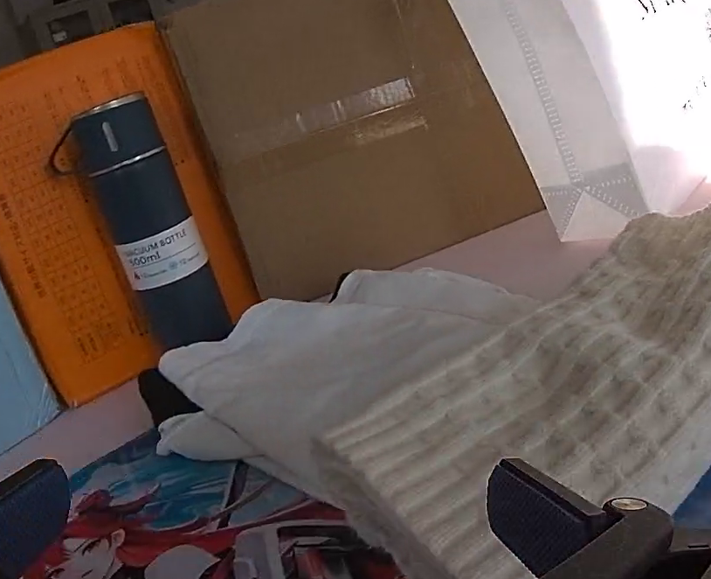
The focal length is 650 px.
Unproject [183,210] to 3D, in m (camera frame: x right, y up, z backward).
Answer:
(-0.130, 0.061, -0.483)

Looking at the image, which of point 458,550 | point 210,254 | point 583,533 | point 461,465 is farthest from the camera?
point 210,254

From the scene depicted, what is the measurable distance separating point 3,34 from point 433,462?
4.172 metres

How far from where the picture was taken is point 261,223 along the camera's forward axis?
0.551m

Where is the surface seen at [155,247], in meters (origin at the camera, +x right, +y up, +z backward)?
(-0.149, 0.032, -0.471)

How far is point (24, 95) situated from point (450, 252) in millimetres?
398

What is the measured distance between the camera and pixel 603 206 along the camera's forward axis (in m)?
0.480

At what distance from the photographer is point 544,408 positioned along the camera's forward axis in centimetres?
23.3

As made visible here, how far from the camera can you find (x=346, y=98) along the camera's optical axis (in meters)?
0.551

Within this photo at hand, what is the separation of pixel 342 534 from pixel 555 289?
258 millimetres

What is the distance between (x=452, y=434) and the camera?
0.756 ft

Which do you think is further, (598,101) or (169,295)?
(169,295)

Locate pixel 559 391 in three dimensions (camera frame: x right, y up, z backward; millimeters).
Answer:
(78, -38, -238)

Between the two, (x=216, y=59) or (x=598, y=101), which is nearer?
(x=598, y=101)

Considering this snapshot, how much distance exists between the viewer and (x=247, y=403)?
379 mm

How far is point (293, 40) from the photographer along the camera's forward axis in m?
0.527

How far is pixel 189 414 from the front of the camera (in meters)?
0.408

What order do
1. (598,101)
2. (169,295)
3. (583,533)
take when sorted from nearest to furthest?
(583,533), (598,101), (169,295)

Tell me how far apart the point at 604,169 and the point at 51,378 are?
0.473m

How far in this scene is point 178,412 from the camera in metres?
0.410

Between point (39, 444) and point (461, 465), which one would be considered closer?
point (461, 465)

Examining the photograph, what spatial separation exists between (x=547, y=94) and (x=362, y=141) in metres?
0.171

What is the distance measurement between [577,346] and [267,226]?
0.353m
